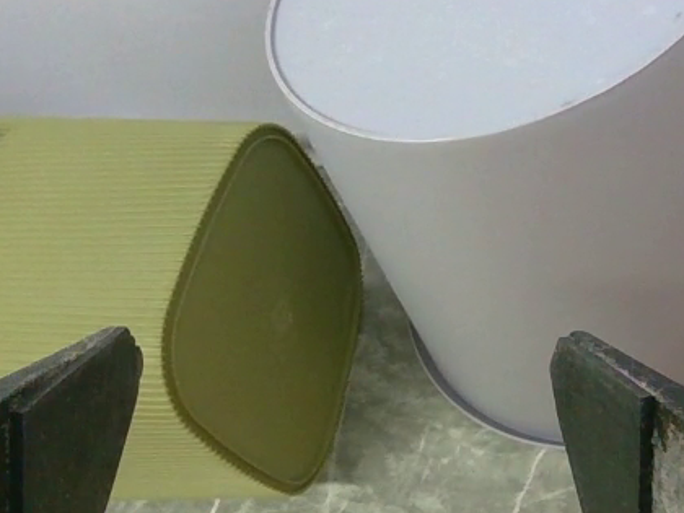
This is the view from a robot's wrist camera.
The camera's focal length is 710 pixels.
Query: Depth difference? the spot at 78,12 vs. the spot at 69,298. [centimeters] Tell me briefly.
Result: My estimate is 24.5 cm.
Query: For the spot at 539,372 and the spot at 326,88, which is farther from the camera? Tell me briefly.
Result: It's the spot at 539,372.
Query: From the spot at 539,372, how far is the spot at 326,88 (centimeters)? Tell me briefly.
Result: approx 19.2 cm
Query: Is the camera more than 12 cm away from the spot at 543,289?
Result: Yes
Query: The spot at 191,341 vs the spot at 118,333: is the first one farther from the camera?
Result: Yes
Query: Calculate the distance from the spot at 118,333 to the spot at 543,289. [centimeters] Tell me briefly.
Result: That's roughly 20.9 cm.
